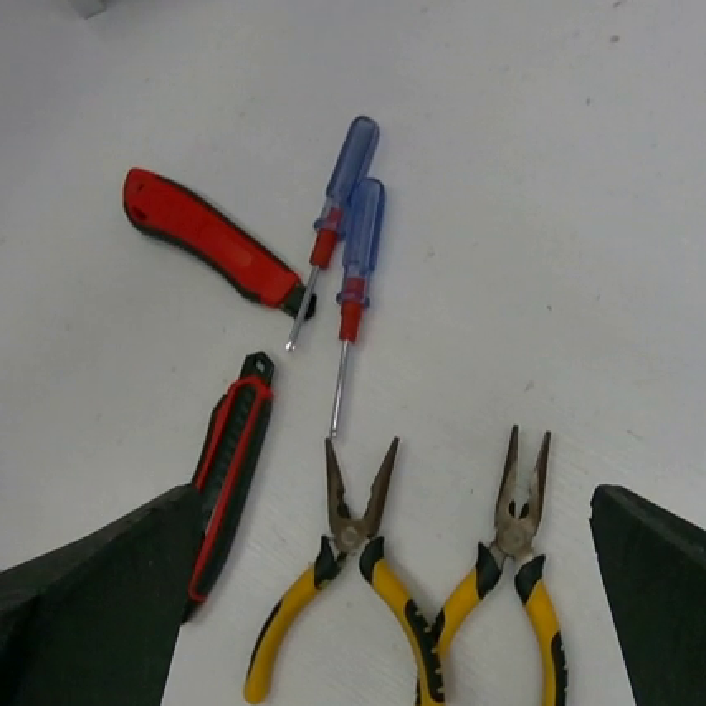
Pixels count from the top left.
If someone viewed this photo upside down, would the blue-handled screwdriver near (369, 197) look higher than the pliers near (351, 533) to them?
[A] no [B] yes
A

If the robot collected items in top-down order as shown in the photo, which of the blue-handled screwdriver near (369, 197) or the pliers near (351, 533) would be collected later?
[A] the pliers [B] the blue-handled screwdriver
A

